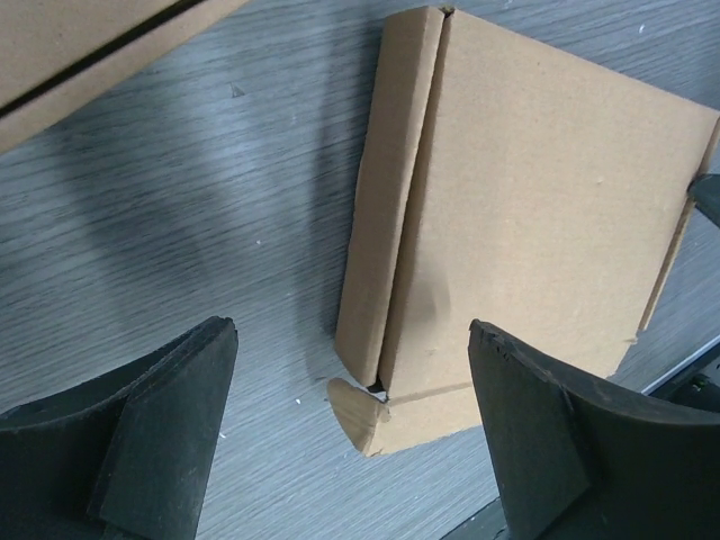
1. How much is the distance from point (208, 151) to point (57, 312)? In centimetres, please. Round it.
Roughly 7 centimetres in a straight line.
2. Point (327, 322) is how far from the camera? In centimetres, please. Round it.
I'd say 19 centimetres.
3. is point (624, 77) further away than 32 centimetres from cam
No
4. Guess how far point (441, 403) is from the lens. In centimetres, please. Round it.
Its depth is about 18 centimetres.
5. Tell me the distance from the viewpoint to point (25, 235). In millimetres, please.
Roughly 126 millimetres from the viewpoint.
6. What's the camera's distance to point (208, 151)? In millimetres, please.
Its depth is about 143 millimetres.
